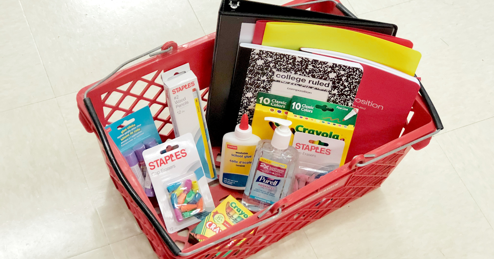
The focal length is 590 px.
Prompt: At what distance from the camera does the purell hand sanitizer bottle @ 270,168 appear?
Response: about 0.948 metres

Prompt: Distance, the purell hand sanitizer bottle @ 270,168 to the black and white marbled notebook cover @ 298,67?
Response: about 0.166 metres

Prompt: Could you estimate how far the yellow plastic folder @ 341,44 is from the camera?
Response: about 0.925 metres

